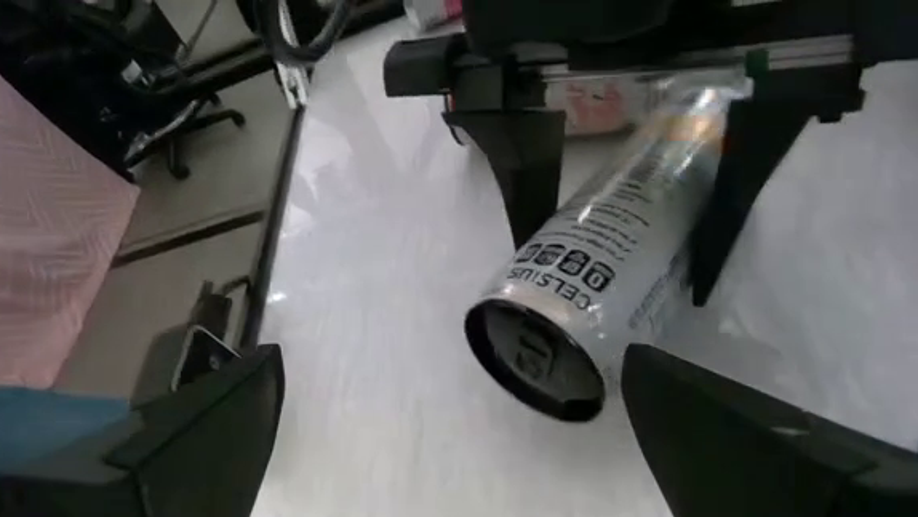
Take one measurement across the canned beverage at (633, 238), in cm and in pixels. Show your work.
Real span ≈ 4.9 cm
Endpoints: (578, 193), (684, 280)
Span in pixels = √((684 - 578)² + (280 - 193)²) = 137 px
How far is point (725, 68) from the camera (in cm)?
16.2
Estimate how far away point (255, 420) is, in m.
0.089
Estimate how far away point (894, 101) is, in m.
0.258
